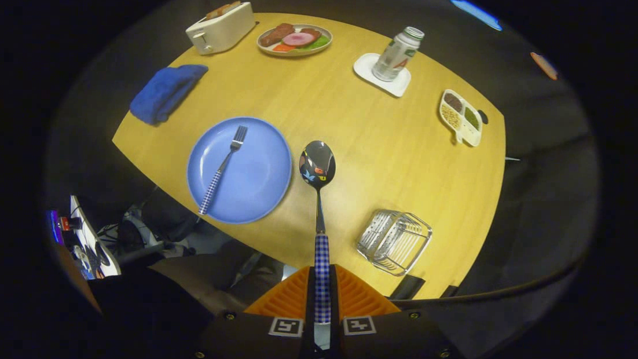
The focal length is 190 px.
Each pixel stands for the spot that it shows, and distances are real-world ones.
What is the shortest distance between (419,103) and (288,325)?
506 mm

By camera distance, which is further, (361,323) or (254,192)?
(254,192)

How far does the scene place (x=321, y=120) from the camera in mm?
359

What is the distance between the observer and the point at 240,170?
0.33m

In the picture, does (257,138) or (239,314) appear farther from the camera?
(257,138)

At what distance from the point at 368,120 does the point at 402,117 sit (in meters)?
0.09

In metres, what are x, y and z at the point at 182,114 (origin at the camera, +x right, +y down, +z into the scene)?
(-0.322, -0.186, 0.340)

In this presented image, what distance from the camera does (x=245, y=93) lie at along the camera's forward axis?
0.36 metres

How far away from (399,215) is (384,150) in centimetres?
15.6

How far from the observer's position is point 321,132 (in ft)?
1.17

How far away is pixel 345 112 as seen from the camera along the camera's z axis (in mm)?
366

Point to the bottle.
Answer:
(397, 54)

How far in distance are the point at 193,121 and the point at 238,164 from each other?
17.6 cm

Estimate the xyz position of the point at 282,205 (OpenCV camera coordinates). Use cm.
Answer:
(-6.5, 5.2, 33.2)

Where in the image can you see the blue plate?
[261, 193]

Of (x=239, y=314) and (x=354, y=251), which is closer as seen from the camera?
(x=239, y=314)

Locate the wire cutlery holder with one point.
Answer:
(394, 242)

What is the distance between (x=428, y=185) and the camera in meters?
0.36

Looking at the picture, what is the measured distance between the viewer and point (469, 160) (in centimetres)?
36.9

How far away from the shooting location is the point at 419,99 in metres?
0.39

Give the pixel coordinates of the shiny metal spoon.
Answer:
(318,165)
